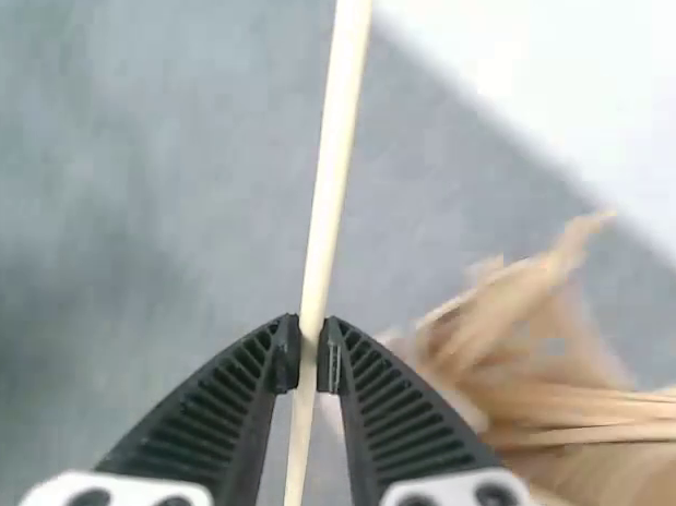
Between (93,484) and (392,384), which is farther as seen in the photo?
(392,384)

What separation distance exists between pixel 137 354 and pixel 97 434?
0.05m

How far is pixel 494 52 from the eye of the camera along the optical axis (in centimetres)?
38.1

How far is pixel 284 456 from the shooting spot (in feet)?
0.99

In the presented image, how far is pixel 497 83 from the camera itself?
0.40 meters

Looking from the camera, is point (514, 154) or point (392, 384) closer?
point (392, 384)

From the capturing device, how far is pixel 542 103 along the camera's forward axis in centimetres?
38.7

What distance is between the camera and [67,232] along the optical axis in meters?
0.31

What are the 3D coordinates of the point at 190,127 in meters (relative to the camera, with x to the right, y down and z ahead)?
(-0.103, -0.089, 0.349)

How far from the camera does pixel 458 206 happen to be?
1.273 feet

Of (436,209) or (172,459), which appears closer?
(172,459)

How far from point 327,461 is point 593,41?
1.075ft

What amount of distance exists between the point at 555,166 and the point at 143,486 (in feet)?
1.39

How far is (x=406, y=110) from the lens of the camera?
403 millimetres

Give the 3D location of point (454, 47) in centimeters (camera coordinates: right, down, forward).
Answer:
(9.5, -16.7, 39.8)

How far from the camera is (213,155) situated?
34.8 centimetres

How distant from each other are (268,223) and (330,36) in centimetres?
17.2

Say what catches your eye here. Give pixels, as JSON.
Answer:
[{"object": "wooden chopstick", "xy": [335, 153]}]
